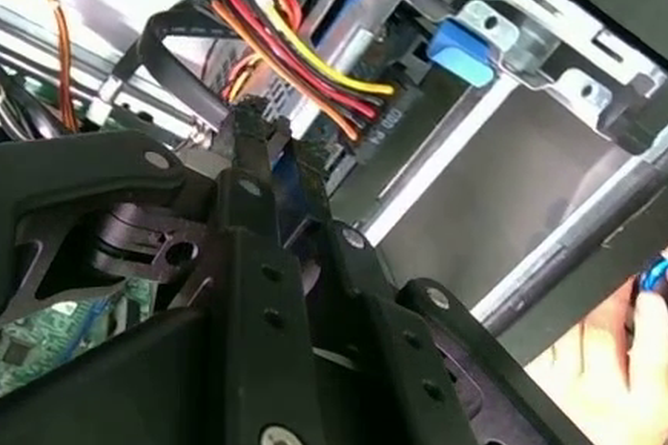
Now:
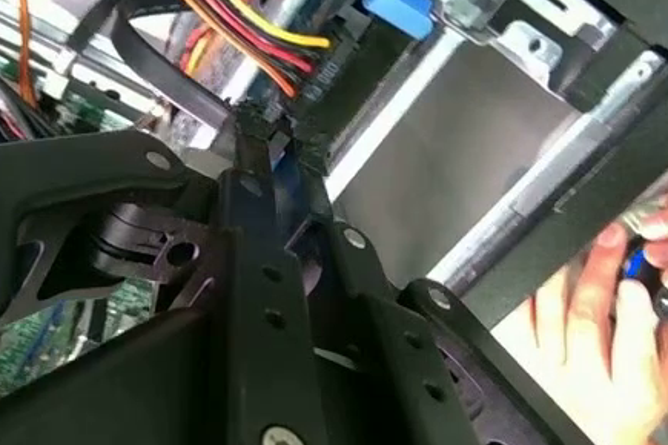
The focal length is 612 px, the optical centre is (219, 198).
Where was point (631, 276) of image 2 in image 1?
[649, 290]
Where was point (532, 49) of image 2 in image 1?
[583, 94]
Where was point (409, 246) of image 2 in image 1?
[447, 270]
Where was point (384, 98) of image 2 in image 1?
[440, 139]
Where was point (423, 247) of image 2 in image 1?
[462, 272]
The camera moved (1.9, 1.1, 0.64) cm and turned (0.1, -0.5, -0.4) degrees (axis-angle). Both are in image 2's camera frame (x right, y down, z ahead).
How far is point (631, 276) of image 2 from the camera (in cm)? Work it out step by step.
Same point in image 1: (649, 290)
Lens distortion: too large to triangulate
Depth by eye ≈ 36.0 cm
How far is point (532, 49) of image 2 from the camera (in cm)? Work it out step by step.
Same point in image 1: (583, 94)
Lens distortion: small
Without the rotation = (583, 94) rotated by (-0.1, 0.5, 0.4) degrees = (591, 97)
Disparity in x = 591 − 532 = 59 px
Pixels from centre = 591 − 219 = 372 px
Depth = (focal length × move right − pixels from centre × move ahead) ÷ disparity = (612 × 1.9 − 372 × 0.64) ÷ 59 = (1162.8 − 238.08) ÷ 59 = 924.72 ÷ 59 = 15.7 cm
